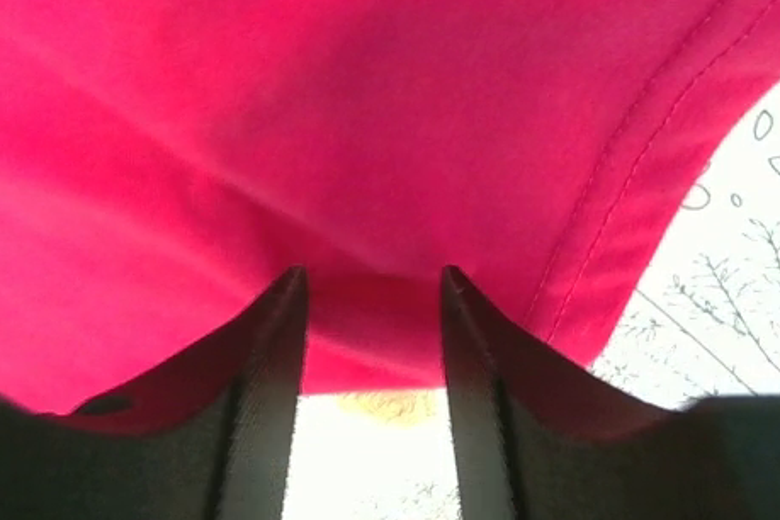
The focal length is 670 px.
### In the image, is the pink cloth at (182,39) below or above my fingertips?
The pink cloth at (182,39) appears above the fingertips in the image.

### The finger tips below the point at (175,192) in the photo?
Yes.

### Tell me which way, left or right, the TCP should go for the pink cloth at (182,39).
My answer: left.

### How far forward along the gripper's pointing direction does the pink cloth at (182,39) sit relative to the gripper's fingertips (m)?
0.020 m.

